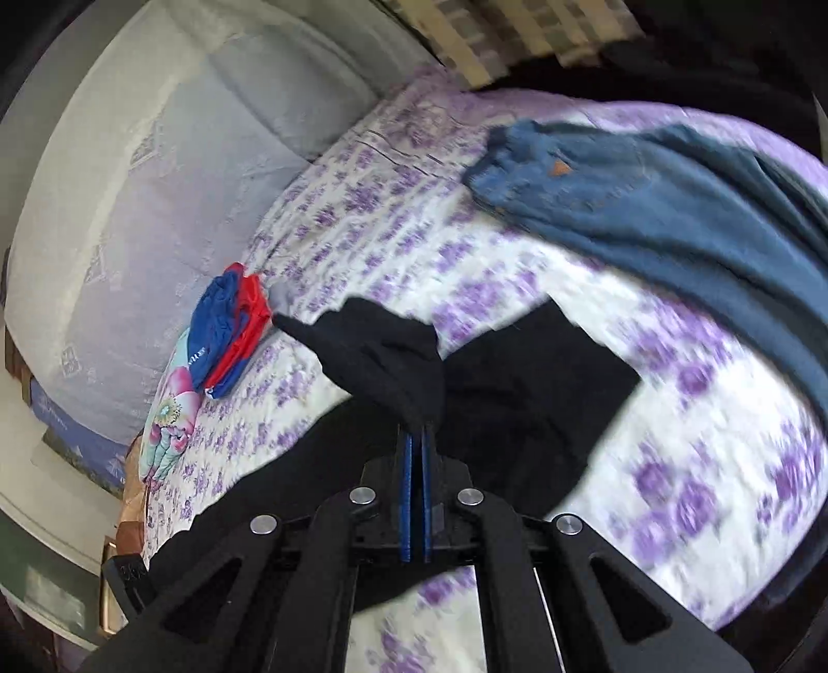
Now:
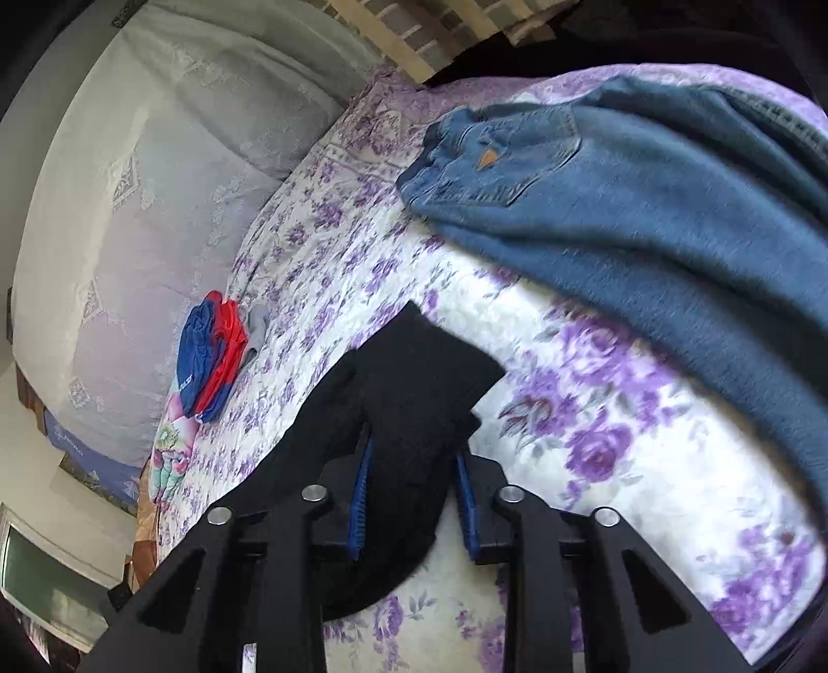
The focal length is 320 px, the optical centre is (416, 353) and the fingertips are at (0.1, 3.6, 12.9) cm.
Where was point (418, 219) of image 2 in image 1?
[489, 211]
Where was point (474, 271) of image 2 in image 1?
[565, 259]
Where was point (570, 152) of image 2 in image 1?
[640, 178]
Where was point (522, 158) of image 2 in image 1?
[597, 175]
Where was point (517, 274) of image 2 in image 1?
[607, 264]
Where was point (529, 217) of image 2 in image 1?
[617, 224]
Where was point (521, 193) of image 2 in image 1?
[606, 204]
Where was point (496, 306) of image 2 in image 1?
[597, 287]
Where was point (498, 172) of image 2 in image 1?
[573, 181]
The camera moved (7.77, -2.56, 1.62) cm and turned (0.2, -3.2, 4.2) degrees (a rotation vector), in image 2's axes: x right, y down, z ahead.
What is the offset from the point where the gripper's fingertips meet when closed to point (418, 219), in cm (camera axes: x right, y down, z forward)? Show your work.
Match in image 1: (489, 211)
Lens distortion: small
Corrected for the turn = (489, 211) rotated by (-0.2, 3.2, -4.2) degrees = (497, 205)
Shift in x = 497 - 418 = 79 px
Pixels from centre = 497 - 416 = 81 px
Depth = (focal length · move right - pixels from centre · move ahead) / shift = (320 · 7.77 - 81 · 1.62) / 79 = (2486.4 - 131.22) / 79 = 2355.18 / 79 = 29.8 cm
Right of the camera ≈ 0.2 cm
Down from the camera ≈ -13.4 cm
Offset = (right, down, depth) - fingertips = (0.2, -13.4, 29.8) - (0.1, 3.6, 12.9) = (0.1, -17.0, 16.9) cm
Between the fingers? no
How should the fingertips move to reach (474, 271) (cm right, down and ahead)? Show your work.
Match in image 1: (565, 259)
Lens distortion: too large to triangulate
Estimated depth ≈ 17.5 cm
Right of the camera ≈ 3.3 cm
Down from the camera ≈ -4.6 cm
Offset = (right, down, depth) - fingertips = (3.3, -4.6, 17.5) - (0.1, 3.6, 12.9) = (3.2, -8.2, 4.6) cm
Between the fingers? no
